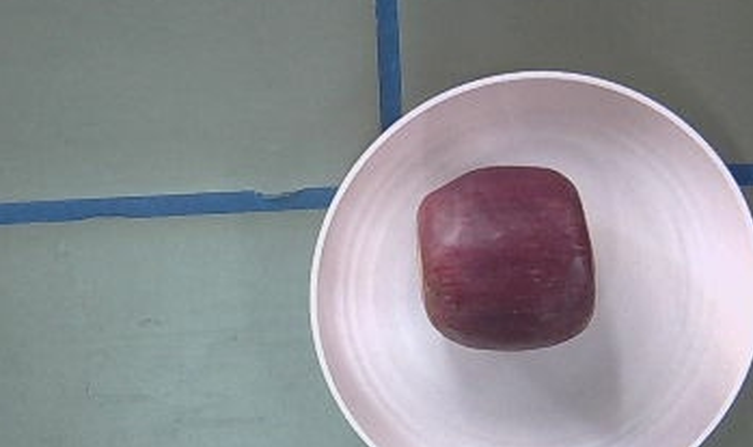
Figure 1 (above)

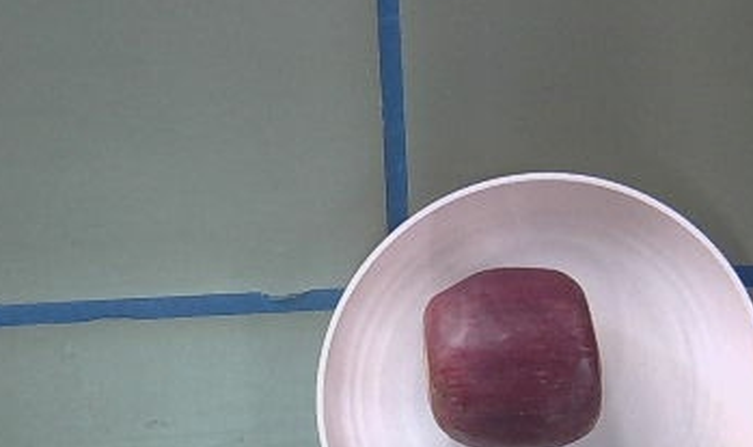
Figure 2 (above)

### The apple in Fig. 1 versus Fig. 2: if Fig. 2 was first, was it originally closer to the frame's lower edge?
yes

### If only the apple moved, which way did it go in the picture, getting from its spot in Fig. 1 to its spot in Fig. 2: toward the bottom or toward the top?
toward the bottom

